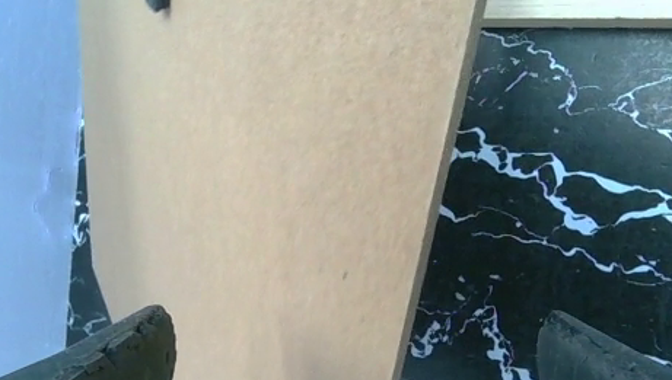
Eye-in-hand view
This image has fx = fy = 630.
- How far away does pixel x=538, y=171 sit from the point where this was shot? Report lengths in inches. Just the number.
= 15.1
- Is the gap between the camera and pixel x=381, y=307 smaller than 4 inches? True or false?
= false
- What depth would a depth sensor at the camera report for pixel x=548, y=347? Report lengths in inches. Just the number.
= 5.3
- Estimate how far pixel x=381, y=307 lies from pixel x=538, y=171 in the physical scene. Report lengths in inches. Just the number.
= 11.2
